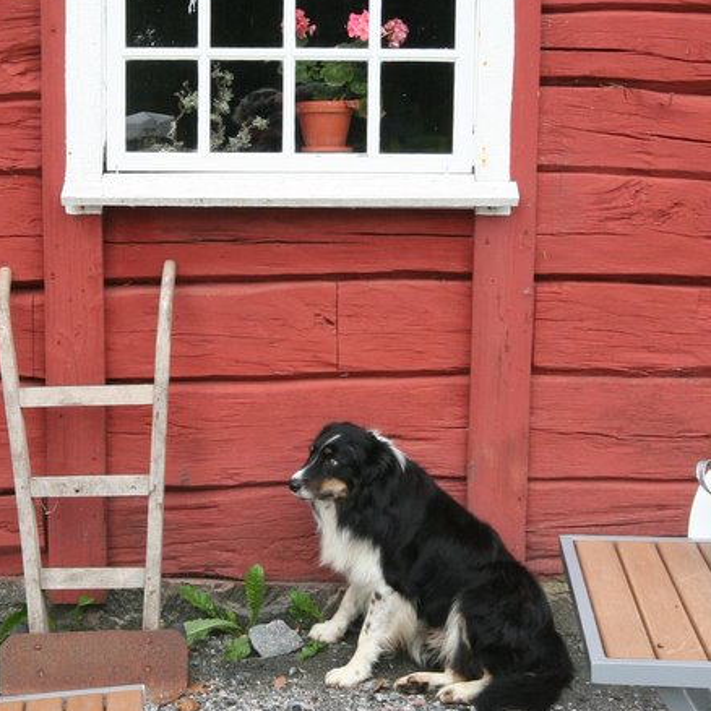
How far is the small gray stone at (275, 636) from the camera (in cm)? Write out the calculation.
Opposite edges: (251, 647), (299, 634)
True size ≈ 16.5 cm
Size in pixels = √((299 − 251)² + (647 − 634)²) = 50 px
Focal length ≈ 1240 px
Distance from the camera = focal length × true size / size in pixels = 1240 × 16.5 / 50 = 409.2 cm
